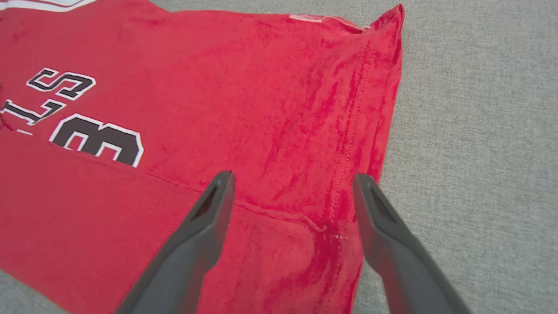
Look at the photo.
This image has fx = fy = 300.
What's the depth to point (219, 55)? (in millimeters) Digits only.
230
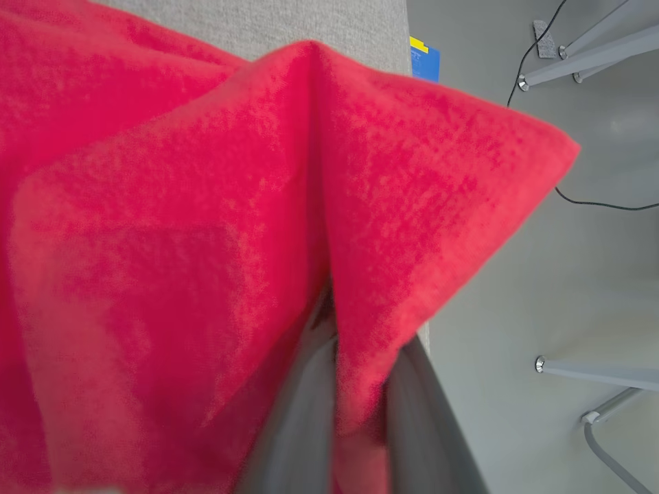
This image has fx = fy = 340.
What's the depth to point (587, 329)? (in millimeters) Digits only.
968
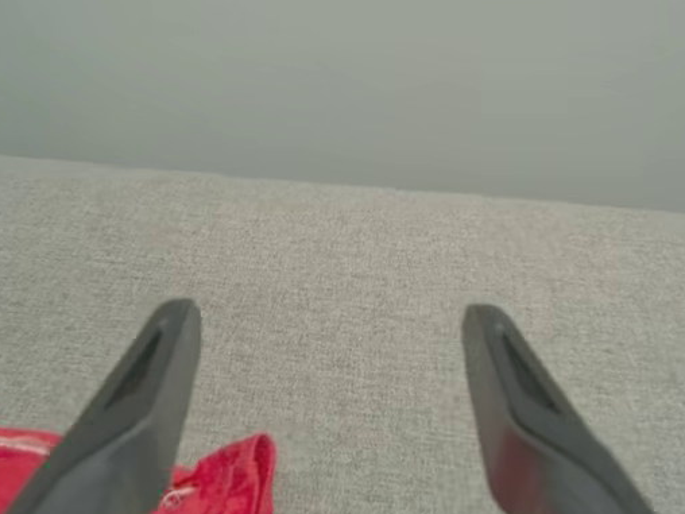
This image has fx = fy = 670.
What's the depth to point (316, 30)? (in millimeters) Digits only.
466
